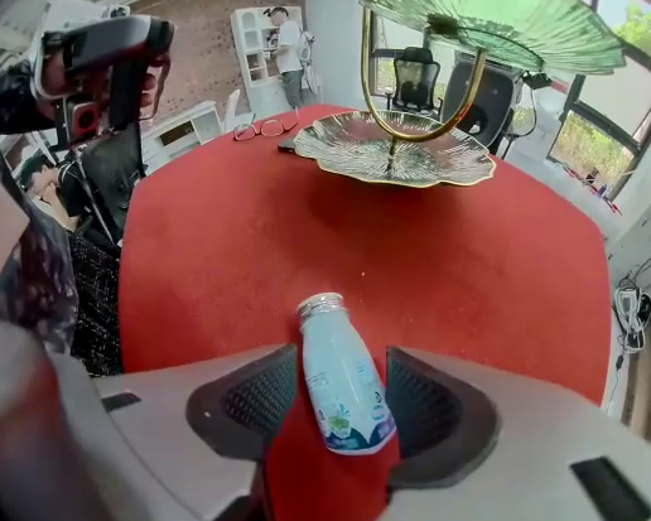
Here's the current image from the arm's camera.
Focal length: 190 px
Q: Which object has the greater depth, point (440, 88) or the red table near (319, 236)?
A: point (440, 88)
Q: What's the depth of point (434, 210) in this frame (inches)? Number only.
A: 7.3
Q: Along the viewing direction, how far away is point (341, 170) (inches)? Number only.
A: 6.2
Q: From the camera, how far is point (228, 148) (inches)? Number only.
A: 14.3
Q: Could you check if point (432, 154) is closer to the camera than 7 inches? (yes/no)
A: No.
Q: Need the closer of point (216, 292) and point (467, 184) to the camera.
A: point (467, 184)
